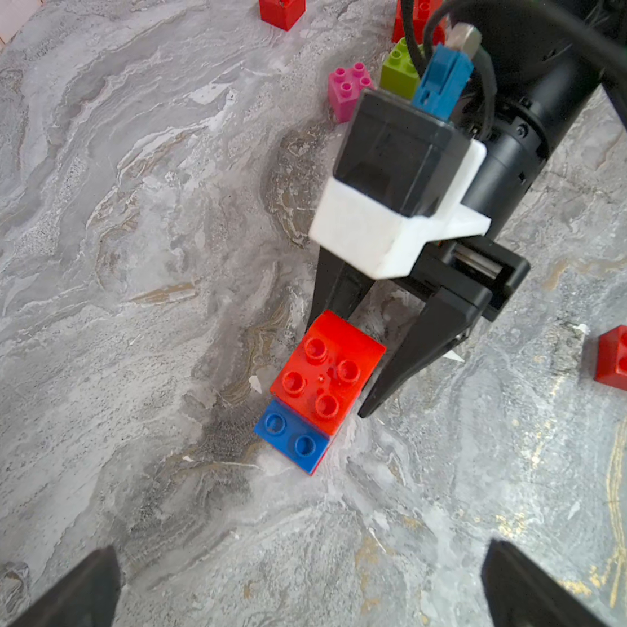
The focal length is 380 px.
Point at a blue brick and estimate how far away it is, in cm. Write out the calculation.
Location: (283, 428)
Opposite edges: (264, 414), (321, 457)
Apparent size = sqrt((321 - 264)^2 + (457 - 414)^2) = 71 px
Actual size ≈ 3.2 cm
Depth = focal length * actual size / apparent size = 380 * 3.2 / 71 = 17.1 cm
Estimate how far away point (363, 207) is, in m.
0.15
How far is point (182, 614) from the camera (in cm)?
21.6
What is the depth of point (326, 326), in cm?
18.2
